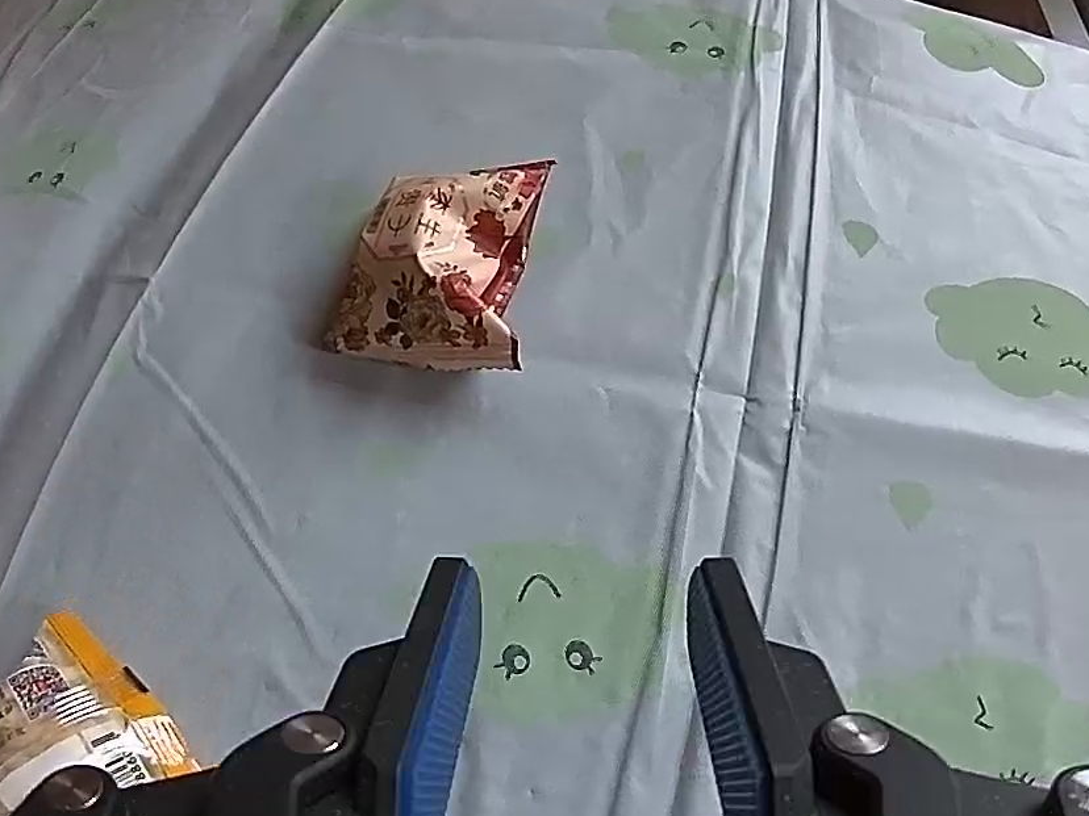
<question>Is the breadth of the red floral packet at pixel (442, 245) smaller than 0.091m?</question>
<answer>Yes</answer>
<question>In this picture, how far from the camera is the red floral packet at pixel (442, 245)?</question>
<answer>Looks like 209mm.</answer>
